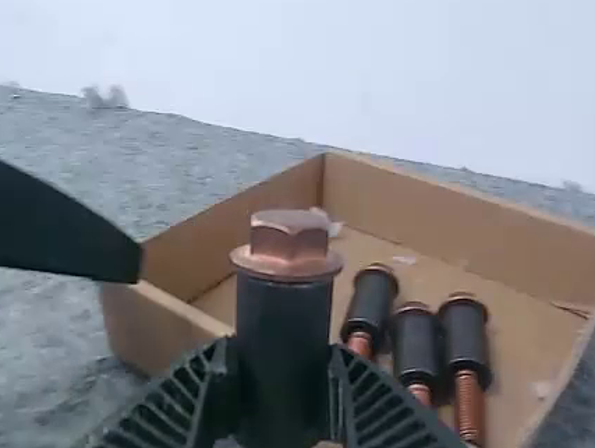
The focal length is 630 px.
Operator: Which of these is closer to the viewer: the spot at (570, 441) or the spot at (382, 80)?
Robot: The spot at (570, 441)
Operator: Which of these is closer to the viewer: the spot at (106, 331) or the spot at (268, 150)?
Robot: The spot at (106, 331)
Operator: Which of these is closer to the viewer: the spot at (296, 376) or the spot at (312, 39)?
Robot: The spot at (296, 376)
Operator: How far is the spot at (470, 158) from where the picture was taken in cm?
Robot: Approximately 40.6 centimetres
Operator: If you stretched a string from the spot at (268, 150) straight to the spot at (570, 441), how long would it be in cm?
Robot: Approximately 26.8 centimetres
Operator: What's the as-the-crow-flies distance from the spot at (106, 331) to the spot at (470, 158) in cm?
Robot: Approximately 26.3 centimetres
